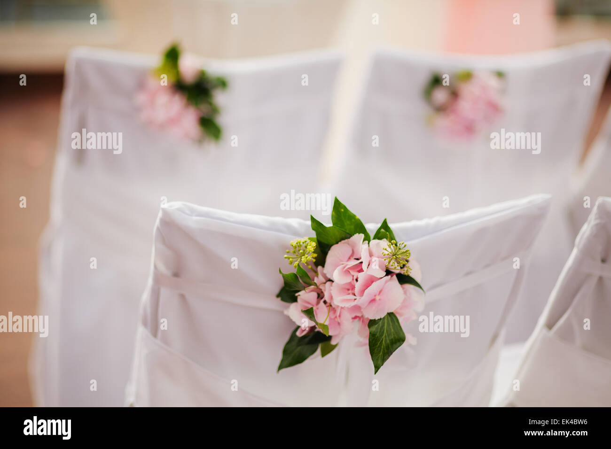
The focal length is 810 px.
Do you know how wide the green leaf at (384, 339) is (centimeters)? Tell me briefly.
About 3.7 centimetres.

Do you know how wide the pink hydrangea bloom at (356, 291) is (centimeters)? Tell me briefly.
About 14.8 centimetres.

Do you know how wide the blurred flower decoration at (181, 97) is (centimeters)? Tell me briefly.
About 16.2 centimetres.

